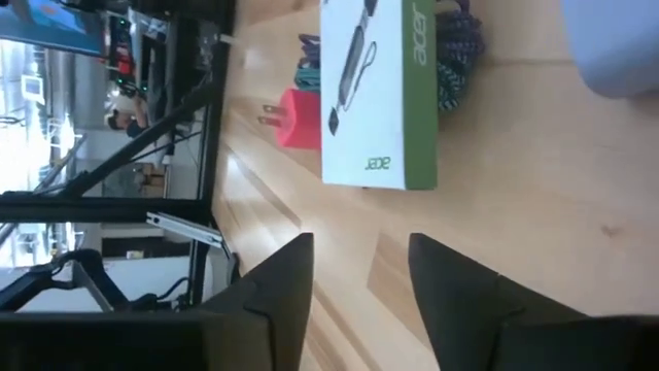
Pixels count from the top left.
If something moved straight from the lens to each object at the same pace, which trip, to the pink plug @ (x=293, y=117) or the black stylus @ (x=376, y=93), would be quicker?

the black stylus

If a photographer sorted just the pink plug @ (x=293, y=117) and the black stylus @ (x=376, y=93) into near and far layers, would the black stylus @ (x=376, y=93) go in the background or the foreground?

the foreground

